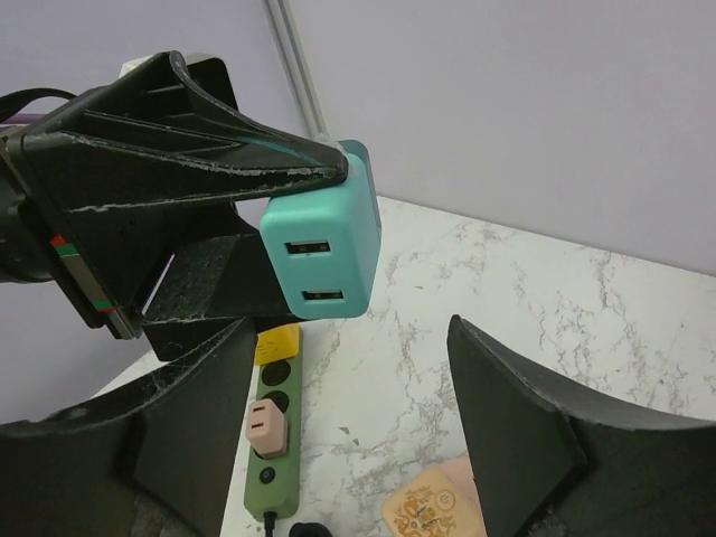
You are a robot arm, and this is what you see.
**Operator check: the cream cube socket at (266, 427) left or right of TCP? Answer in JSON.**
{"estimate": "left"}

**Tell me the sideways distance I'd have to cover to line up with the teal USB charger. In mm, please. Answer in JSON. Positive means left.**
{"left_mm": 8}

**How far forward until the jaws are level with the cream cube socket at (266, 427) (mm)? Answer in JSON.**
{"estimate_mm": 73}

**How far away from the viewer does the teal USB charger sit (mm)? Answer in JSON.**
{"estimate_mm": 116}

